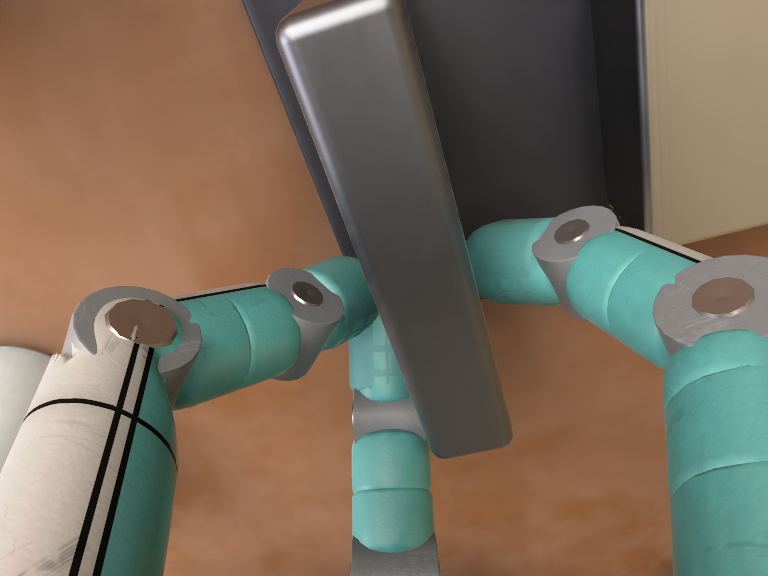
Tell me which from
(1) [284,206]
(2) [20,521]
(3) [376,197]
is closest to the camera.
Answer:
(2) [20,521]

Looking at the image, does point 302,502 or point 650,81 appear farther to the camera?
point 302,502

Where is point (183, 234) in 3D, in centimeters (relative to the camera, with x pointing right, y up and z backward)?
(-6.1, 1.6, -16.7)

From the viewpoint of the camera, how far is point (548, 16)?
0.129 meters

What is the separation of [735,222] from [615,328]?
0.059m

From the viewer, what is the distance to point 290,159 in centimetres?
15.4

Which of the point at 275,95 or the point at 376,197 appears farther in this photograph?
the point at 275,95

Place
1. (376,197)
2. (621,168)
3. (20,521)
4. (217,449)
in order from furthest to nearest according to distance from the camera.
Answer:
(217,449)
(621,168)
(376,197)
(20,521)

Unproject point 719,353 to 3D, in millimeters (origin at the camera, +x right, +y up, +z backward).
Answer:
(40, -8, -66)

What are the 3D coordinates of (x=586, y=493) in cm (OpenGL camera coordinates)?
(8.6, -8.7, -23.4)

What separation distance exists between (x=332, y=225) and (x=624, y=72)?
0.083 m

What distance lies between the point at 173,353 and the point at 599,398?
169 mm

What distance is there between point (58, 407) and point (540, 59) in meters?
0.125

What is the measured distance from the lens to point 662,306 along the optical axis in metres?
0.078

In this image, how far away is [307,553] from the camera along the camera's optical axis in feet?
0.850

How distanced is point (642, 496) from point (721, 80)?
0.187 metres

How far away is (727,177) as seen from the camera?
0.391ft

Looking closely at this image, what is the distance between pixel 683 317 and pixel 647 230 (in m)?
0.059

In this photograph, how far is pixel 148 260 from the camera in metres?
0.172

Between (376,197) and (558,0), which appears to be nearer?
(376,197)

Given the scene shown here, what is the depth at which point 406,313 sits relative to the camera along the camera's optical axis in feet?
0.313

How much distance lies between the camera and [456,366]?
0.102 m

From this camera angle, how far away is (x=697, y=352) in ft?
0.226
